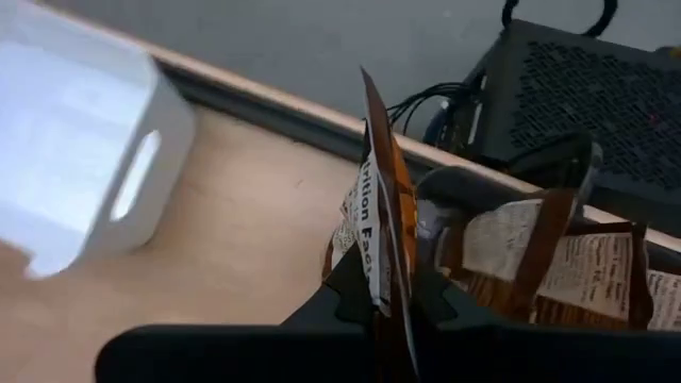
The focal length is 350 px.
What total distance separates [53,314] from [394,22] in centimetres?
117.5

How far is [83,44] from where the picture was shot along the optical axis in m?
0.214

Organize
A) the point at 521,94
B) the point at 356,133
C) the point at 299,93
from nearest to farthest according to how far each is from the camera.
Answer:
1. the point at 356,133
2. the point at 521,94
3. the point at 299,93

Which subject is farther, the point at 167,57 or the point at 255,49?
the point at 255,49

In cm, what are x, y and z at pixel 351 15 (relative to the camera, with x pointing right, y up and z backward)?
(3.5, 59.8, -115.0)

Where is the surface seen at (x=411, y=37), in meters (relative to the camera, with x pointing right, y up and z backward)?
(0.233, 0.518, -1.138)

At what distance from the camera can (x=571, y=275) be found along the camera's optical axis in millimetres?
186

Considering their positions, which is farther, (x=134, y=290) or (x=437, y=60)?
(x=437, y=60)

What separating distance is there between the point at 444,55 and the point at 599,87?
2.134ft

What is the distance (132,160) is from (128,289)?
0.122m

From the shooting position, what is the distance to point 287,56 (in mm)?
1137

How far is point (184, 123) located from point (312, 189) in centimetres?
10.4

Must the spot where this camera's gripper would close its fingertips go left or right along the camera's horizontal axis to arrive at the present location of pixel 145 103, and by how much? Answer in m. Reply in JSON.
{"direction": "left", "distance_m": 0.119}

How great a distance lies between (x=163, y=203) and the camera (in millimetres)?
259

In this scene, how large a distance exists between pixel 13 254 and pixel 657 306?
430 mm

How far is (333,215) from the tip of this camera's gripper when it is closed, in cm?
15.9

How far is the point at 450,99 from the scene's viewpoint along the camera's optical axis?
0.785 m

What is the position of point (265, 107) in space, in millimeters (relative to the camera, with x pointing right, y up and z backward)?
(-57, 65, -260)

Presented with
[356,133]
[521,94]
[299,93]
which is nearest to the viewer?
[356,133]

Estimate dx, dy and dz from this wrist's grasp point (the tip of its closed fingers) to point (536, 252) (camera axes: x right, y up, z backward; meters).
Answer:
(0.098, -0.014, -0.081)

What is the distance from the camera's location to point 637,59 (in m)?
0.552

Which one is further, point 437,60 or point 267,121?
point 437,60

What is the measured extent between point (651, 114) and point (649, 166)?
84 millimetres

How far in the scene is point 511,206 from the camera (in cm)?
21.4

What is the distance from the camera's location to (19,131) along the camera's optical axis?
271mm

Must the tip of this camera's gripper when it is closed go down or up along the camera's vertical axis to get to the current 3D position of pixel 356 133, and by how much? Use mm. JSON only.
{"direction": "up", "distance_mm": 63}

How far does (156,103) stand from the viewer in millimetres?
200
